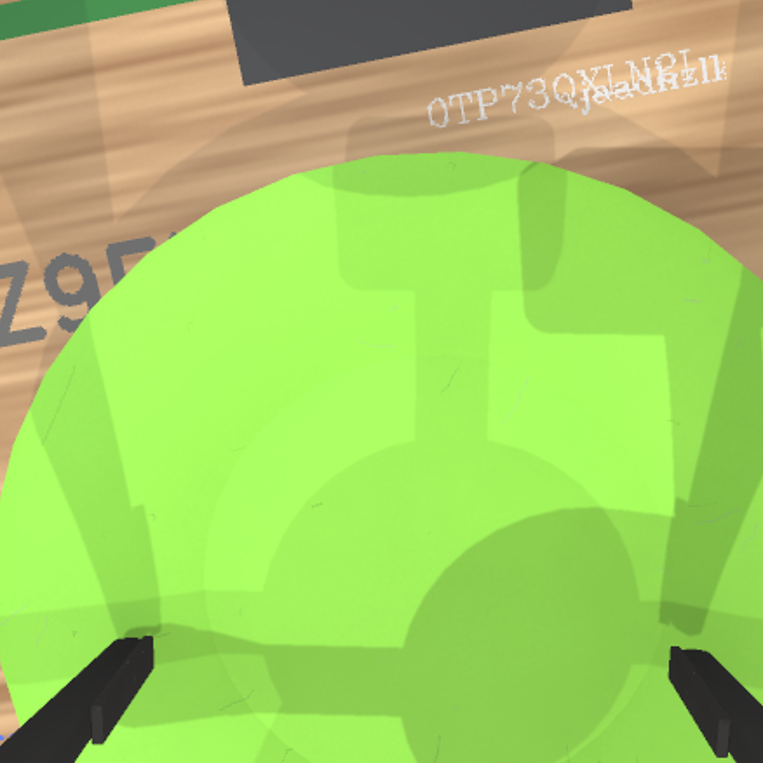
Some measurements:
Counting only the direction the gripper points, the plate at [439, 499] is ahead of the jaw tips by 0.009 meters.
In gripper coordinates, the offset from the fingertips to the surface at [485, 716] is 0.017 meters right, 0.020 meters down and 0.009 meters forward.
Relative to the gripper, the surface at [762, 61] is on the right.
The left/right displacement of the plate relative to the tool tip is 0.006 meters right.
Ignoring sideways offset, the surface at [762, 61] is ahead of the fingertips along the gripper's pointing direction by 0.014 meters.
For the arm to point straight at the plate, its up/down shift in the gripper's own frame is 0.032 meters up.
